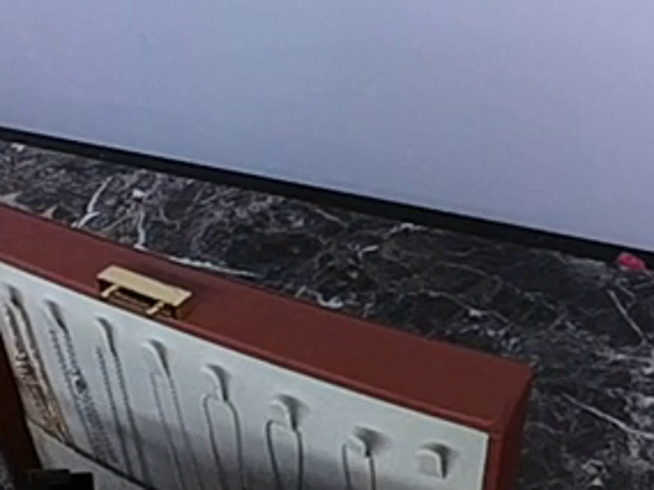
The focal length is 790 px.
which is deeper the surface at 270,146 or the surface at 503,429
surface at 270,146

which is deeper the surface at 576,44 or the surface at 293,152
surface at 293,152

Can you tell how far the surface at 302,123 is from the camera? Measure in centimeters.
59.4

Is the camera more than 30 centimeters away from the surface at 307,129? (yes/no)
yes

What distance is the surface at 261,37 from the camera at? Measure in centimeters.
55.3

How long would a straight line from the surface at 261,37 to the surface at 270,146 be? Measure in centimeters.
9.9

